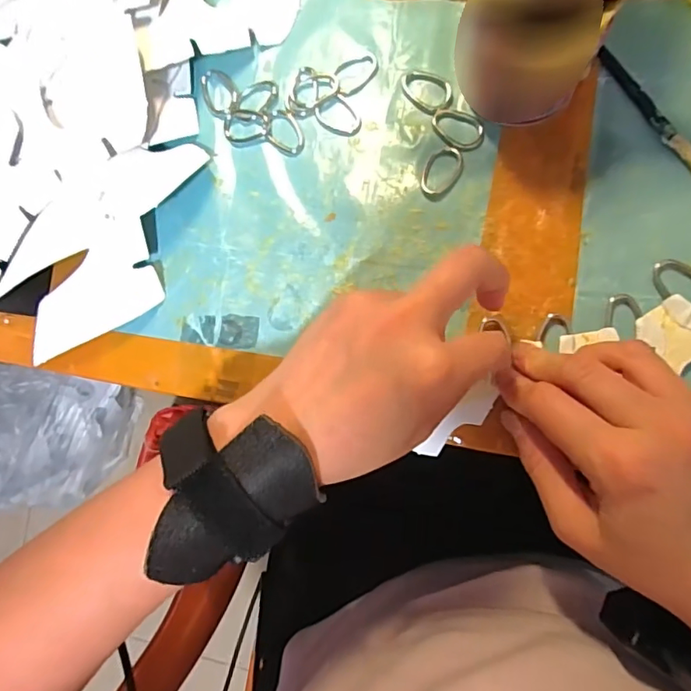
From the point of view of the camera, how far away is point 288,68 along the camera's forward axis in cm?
30.9

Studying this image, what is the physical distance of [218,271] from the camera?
12.35 inches

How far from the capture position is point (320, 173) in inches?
12.03

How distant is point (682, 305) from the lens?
267 millimetres

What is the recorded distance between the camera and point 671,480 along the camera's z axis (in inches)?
8.21

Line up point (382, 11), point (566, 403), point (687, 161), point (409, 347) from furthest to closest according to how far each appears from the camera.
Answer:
point (382, 11), point (687, 161), point (566, 403), point (409, 347)

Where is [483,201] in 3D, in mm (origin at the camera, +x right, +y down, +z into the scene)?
(75, -79, 288)

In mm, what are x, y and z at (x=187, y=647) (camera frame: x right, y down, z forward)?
(-112, 213, 368)

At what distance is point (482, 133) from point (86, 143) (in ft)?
0.716

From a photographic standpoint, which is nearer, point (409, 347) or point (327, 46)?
point (409, 347)

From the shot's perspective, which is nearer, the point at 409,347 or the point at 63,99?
the point at 409,347

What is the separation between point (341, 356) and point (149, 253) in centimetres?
16.3

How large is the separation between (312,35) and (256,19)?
3.4 centimetres

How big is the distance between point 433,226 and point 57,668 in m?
0.270

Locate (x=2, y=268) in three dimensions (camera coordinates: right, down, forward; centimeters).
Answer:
(-21.4, -4.8, 32.7)

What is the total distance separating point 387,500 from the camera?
1.436 feet

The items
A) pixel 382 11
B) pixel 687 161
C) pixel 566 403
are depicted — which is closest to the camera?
pixel 566 403

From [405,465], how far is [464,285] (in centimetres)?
25.4

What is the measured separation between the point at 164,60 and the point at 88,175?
0.076 m

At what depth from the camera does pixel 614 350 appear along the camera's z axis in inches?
9.53

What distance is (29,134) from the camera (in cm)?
29.1

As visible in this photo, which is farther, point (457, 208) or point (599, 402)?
point (457, 208)

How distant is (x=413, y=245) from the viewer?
29.3 centimetres
